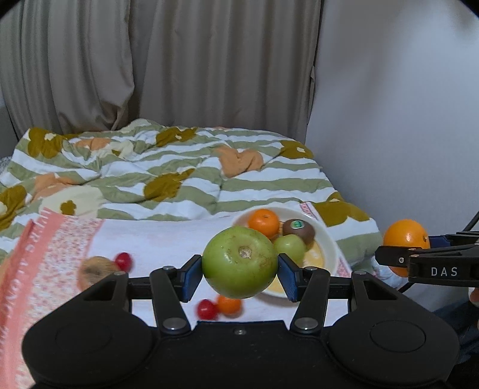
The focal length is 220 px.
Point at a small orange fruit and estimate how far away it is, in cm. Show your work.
Pixel: (229, 304)
Edges: (216, 303), (241, 309)
Size in pixels = √((241 − 216)² + (309 − 303)²) = 26 px
Real size ≈ 3.4 cm
Distance = focal length × real size / size in pixels = 220 × 3.4 / 26 = 28.8 cm
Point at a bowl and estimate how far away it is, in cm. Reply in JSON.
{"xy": [328, 236], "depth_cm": 39.3}
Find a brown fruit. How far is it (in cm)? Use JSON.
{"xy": [96, 269], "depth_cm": 25.6}
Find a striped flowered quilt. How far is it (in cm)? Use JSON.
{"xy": [168, 168], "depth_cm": 88.7}
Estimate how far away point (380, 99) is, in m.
0.713
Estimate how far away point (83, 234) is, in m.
0.371
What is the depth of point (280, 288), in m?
0.332
